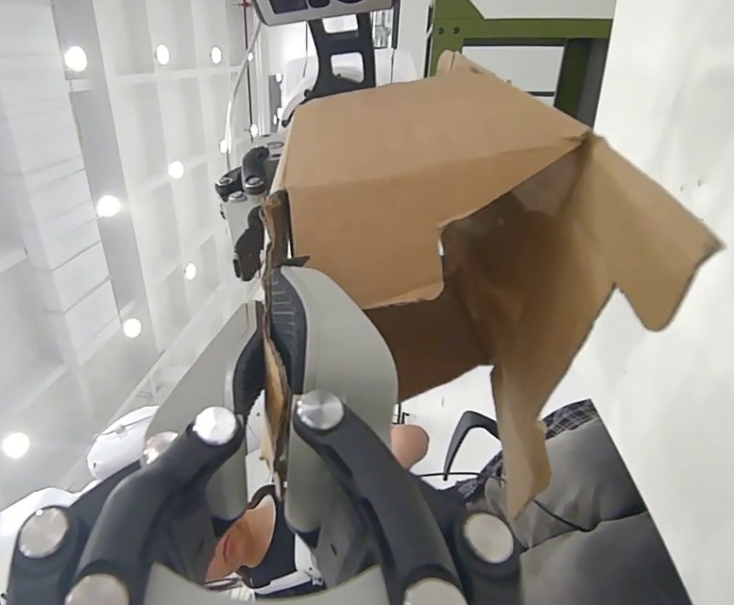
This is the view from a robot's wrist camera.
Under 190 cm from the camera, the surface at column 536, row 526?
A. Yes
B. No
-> A.
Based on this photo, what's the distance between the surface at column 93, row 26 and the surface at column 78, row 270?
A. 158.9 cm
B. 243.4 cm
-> B.
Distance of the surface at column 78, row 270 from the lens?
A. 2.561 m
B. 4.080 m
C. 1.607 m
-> B.
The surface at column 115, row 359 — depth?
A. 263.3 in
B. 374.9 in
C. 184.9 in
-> C.
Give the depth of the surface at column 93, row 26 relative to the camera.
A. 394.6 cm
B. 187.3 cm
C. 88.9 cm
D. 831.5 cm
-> A.
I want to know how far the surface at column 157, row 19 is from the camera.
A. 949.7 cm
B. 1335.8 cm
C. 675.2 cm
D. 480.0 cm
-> D.
